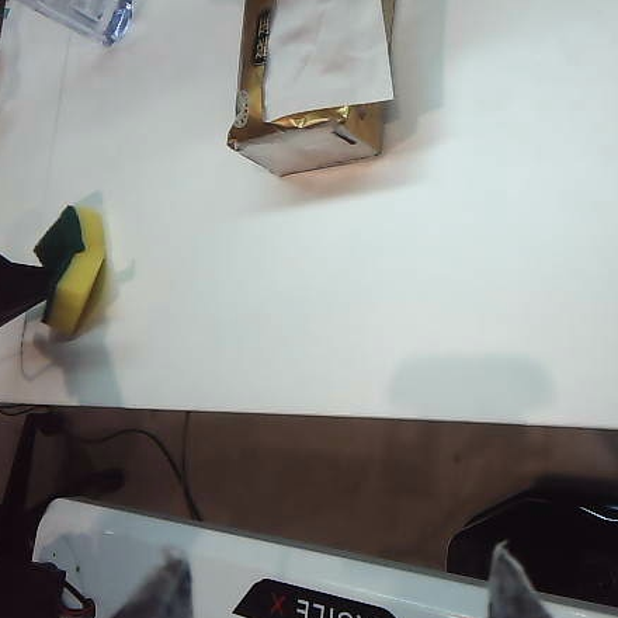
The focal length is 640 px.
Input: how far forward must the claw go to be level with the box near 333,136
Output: ~347 millimetres.
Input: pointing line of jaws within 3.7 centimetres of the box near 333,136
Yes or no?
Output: No.
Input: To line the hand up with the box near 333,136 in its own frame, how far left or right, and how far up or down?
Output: 43 millimetres left; 38 millimetres down.
